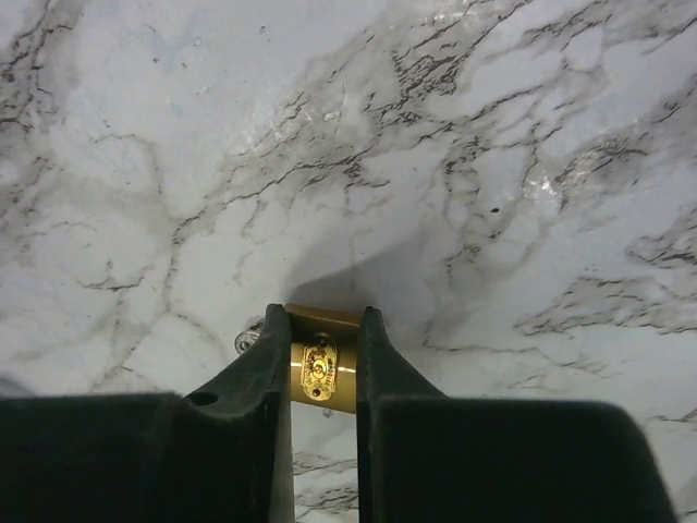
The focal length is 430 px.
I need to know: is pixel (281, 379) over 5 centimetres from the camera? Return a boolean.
true
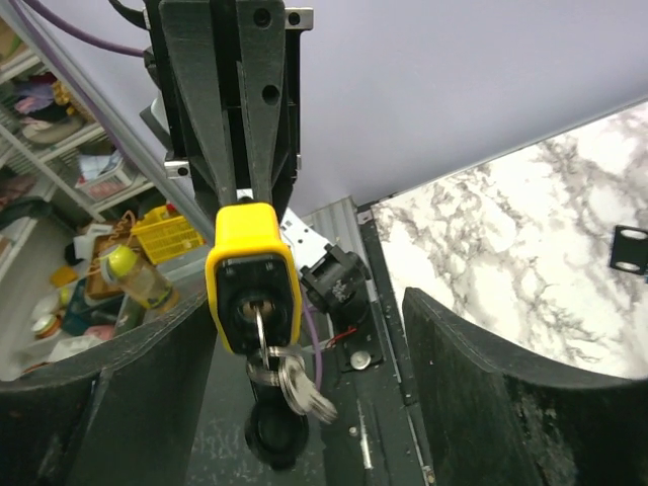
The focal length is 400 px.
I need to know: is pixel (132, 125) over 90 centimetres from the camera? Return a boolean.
false
